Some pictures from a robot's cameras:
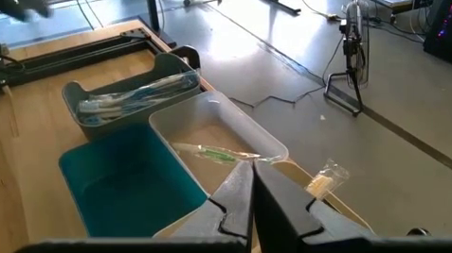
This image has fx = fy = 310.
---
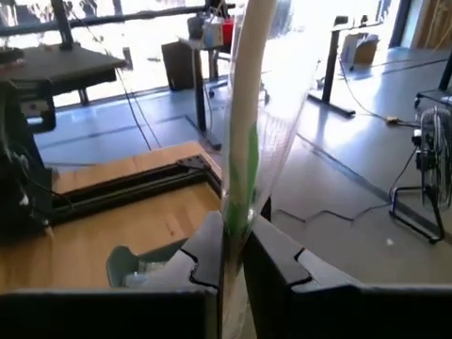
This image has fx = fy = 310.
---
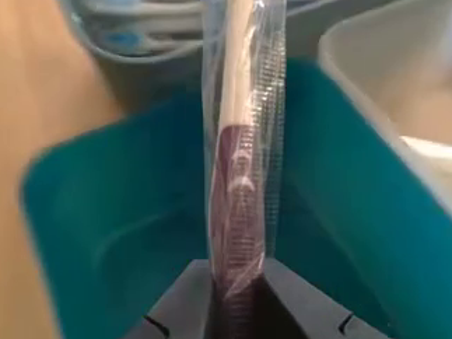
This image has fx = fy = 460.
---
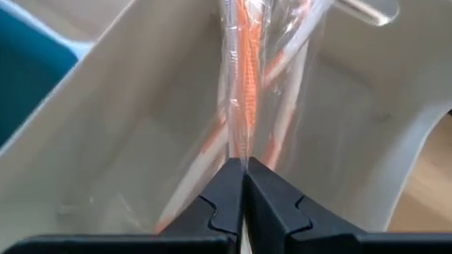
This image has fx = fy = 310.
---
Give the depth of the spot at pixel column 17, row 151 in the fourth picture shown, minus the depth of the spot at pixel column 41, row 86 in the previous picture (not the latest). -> -0.2 m
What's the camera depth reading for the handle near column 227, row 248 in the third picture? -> about 0.1 m
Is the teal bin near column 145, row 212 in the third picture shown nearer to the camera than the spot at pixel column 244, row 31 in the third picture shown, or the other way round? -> the spot at pixel column 244, row 31 in the third picture shown
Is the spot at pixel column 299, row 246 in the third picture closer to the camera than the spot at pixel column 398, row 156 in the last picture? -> no
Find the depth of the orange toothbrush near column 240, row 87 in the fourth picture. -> about 0.1 m
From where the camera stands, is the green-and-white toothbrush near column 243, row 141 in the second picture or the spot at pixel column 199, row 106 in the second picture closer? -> the green-and-white toothbrush near column 243, row 141 in the second picture
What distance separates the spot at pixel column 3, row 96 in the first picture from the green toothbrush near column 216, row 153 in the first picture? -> about 0.5 m
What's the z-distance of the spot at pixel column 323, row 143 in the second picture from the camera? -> about 2.5 m
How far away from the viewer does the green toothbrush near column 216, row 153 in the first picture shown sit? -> about 0.5 m
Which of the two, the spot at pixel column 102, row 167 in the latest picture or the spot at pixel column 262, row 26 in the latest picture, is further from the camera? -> the spot at pixel column 102, row 167 in the latest picture
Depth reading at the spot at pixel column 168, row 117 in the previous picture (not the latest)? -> about 0.2 m
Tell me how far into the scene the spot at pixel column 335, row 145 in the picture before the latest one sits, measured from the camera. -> about 0.2 m
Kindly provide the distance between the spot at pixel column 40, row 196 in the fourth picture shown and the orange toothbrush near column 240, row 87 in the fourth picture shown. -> about 0.1 m
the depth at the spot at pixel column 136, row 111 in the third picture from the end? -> about 3.3 m
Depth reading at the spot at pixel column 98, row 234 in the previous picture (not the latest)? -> about 0.2 m
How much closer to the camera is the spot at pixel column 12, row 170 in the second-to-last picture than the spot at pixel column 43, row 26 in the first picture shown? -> 2.6 m
